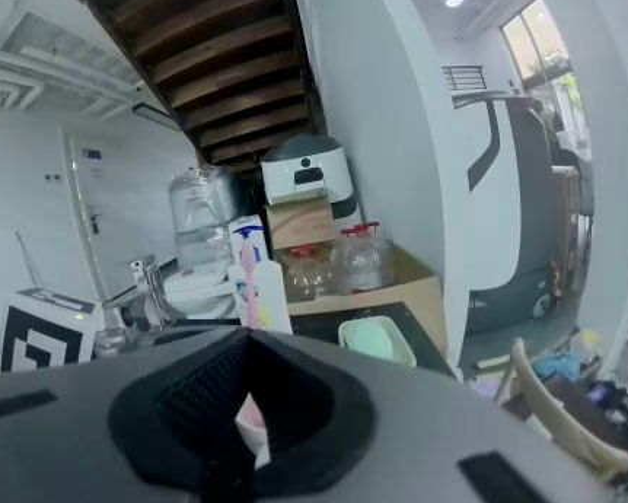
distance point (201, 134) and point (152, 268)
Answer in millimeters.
My estimate is 2057 mm.

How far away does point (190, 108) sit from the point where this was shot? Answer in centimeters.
Close to 151.0 cm.

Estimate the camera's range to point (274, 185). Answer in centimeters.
121.6 cm, roughly.

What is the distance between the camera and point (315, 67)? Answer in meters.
Depth: 1.657 m.

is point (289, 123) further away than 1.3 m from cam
yes

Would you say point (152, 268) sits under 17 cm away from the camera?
no

